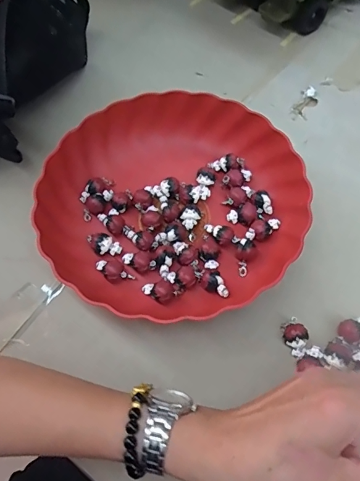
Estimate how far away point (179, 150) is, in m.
0.376
